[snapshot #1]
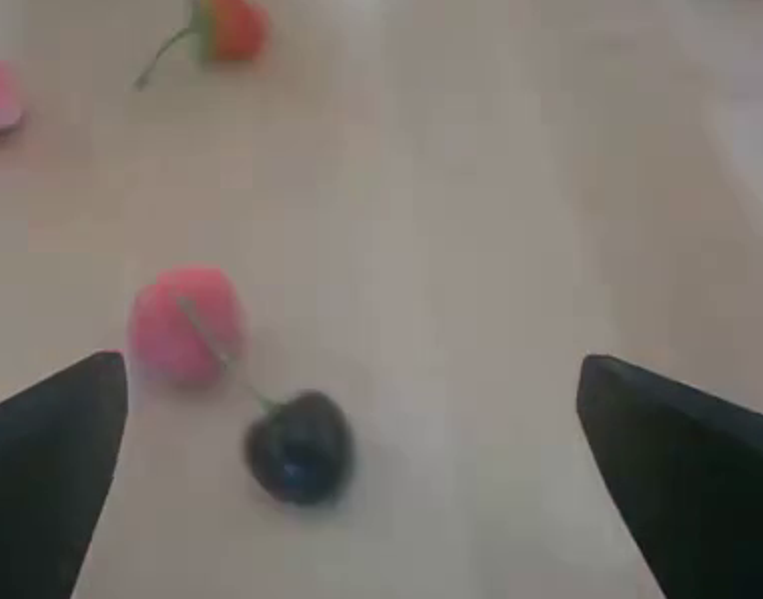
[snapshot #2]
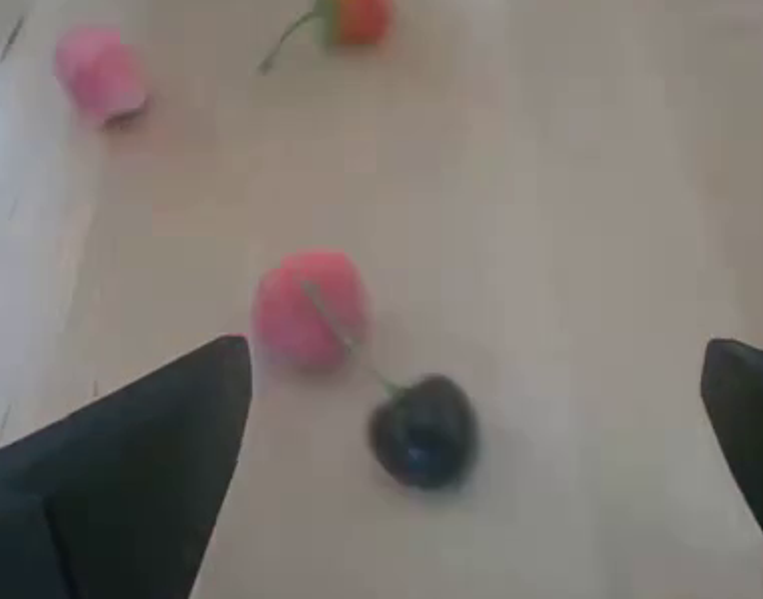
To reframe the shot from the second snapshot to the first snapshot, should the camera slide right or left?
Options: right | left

right

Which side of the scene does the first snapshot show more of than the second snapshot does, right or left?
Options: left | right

right

